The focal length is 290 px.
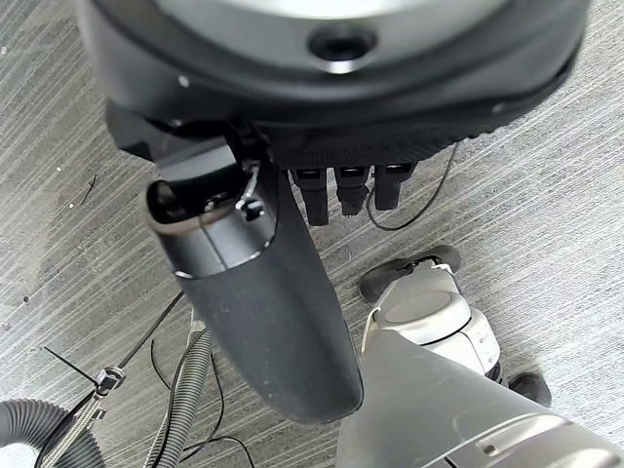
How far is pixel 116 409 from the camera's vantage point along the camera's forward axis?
783 mm

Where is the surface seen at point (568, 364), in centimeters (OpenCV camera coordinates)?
(47.0, 21.8, 52.6)

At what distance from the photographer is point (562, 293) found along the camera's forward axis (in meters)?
0.520

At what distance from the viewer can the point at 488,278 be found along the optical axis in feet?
1.780

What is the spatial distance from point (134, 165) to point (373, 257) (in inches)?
24.34

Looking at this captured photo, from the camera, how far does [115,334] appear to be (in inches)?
30.32

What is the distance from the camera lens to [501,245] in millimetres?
534

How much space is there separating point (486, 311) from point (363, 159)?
594mm

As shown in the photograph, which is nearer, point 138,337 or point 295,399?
point 295,399

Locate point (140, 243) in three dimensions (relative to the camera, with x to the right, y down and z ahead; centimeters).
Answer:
(-42.3, -0.2, 73.0)

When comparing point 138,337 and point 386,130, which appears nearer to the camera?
point 386,130

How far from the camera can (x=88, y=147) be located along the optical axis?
0.759m

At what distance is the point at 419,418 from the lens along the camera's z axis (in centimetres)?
13.1

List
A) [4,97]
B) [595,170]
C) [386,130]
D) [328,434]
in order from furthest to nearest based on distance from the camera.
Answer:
1. [4,97]
2. [328,434]
3. [595,170]
4. [386,130]

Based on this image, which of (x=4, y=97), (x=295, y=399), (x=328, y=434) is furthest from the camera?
(x=4, y=97)

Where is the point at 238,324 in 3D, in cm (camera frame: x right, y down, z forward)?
(-1.6, 1.8, 6.6)

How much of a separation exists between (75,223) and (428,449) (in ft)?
3.160

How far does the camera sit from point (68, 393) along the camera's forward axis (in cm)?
82.7

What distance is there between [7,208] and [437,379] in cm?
120.6

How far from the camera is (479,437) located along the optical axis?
10.7 cm

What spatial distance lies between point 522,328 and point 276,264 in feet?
2.089

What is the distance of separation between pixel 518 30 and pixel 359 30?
0.073 ft

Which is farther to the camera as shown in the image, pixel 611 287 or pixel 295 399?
pixel 611 287
